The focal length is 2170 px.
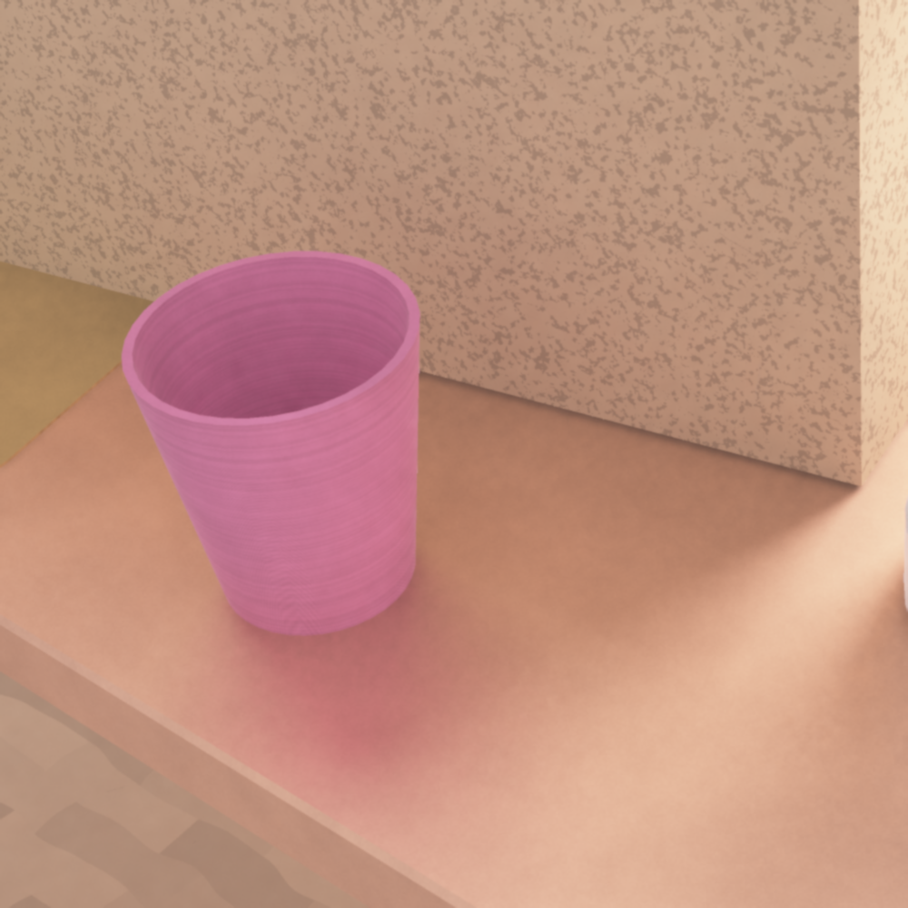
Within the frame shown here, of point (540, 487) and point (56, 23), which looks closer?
point (540, 487)

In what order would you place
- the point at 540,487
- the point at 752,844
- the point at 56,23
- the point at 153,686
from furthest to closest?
the point at 56,23
the point at 540,487
the point at 153,686
the point at 752,844

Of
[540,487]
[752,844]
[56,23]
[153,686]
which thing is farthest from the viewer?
[56,23]

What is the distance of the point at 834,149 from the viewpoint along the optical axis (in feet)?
1.944

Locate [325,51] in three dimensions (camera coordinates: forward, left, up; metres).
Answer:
(0.671, 0.040, 0.124)

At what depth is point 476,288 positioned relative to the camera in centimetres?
69.7

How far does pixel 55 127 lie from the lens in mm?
761

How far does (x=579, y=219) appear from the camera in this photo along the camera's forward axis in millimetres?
657

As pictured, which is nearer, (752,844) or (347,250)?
(752,844)

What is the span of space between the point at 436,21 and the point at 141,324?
0.411ft

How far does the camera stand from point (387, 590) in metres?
0.639

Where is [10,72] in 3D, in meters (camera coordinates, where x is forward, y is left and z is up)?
(0.756, 0.154, 0.133)

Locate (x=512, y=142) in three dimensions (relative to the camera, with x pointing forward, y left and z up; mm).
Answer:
(653, -18, 94)

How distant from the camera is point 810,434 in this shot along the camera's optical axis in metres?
0.658

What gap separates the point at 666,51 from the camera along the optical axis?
0.603 m

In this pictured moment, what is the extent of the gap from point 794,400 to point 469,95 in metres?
0.134

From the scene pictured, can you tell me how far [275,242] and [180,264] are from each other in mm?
50

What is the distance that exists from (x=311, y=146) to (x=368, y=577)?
0.154 meters

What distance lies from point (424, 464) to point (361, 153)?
0.330ft

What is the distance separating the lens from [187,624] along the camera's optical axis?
0.648 m

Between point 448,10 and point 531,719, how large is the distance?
8.17 inches

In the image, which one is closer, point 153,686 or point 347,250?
point 153,686

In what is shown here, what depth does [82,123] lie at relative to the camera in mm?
752
